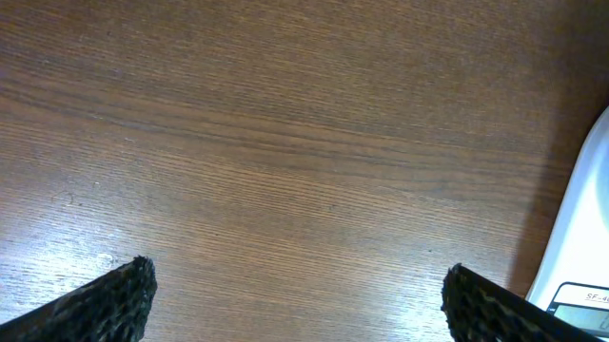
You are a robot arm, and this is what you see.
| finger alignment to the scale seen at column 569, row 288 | 0.184 m to the right; 0.094 m down |
